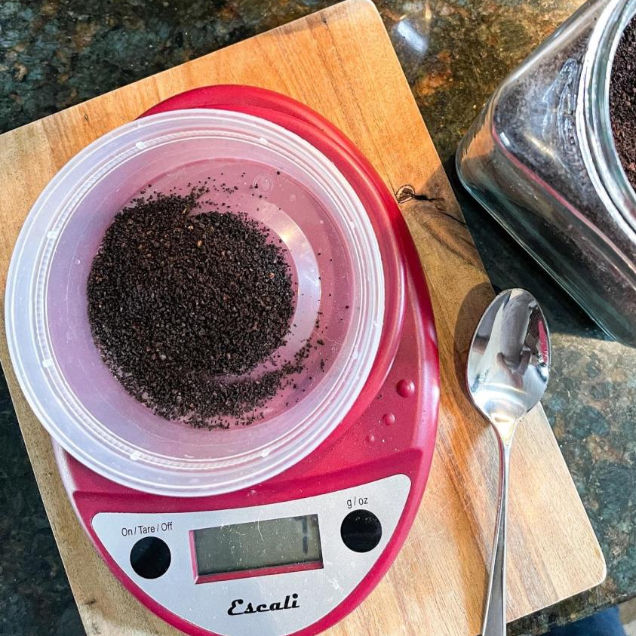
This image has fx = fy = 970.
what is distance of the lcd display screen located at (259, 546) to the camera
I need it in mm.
333 millimetres.
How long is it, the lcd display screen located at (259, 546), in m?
0.043 metres.
